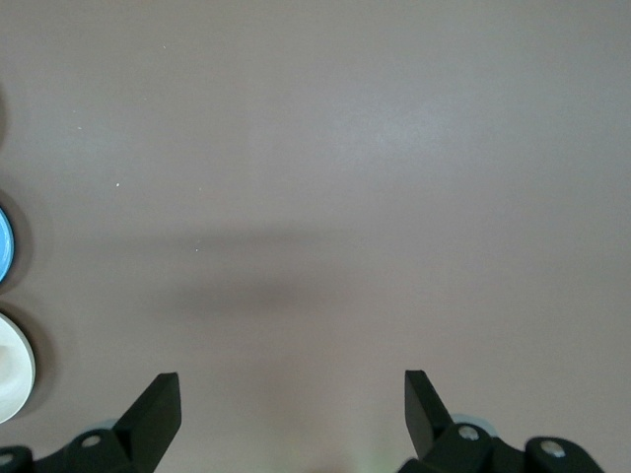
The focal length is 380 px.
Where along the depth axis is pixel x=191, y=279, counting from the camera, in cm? Approx. 62cm
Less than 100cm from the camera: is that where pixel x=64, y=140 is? Yes
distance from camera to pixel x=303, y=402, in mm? Approx. 652mm
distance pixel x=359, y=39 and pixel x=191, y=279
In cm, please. Approx. 45cm
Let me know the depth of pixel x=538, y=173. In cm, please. Approx. 57cm
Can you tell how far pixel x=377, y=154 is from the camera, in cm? Approx. 57cm
